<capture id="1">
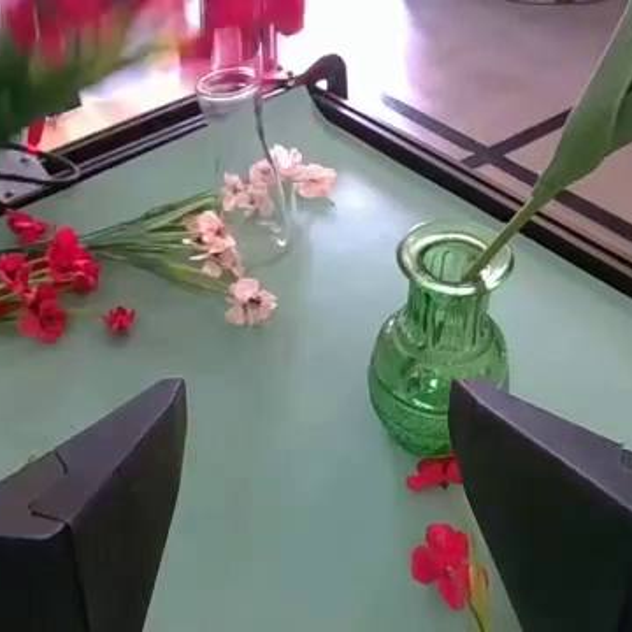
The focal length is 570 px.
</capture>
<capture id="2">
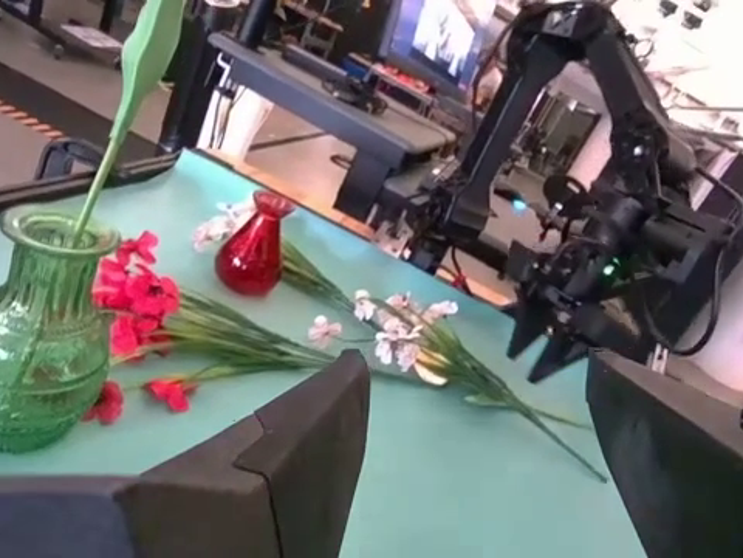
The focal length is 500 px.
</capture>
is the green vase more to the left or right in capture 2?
left
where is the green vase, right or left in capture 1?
right
